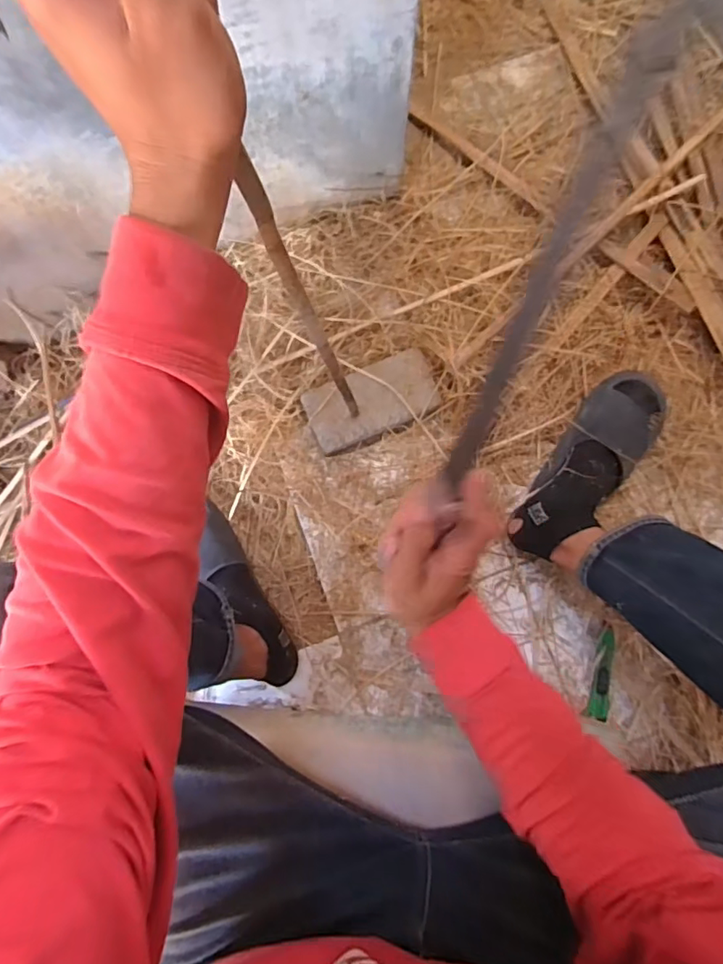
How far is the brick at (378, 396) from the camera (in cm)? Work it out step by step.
Edge pixels: (310, 431), (433, 375)
True span parallel to the image plane ≈ 21.9 cm
Span in the image = √((433 - 310)² + (431 - 375)²) = 135 px
Focal length ≈ 530 px
Distance from the camera = focal length × true span / span in the image = 530 × 21.9 / 135 = 86.0 cm
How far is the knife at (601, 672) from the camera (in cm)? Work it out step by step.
Edge pixels: (612, 627), (595, 721)
True span parallel to the image plane ≈ 14.4 cm
Span in the image = √((612 - 595)² + (721 - 627)²) = 96 px
Distance from the camera = focal length × true span / span in the image = 530 × 14.4 / 96 = 79.5 cm
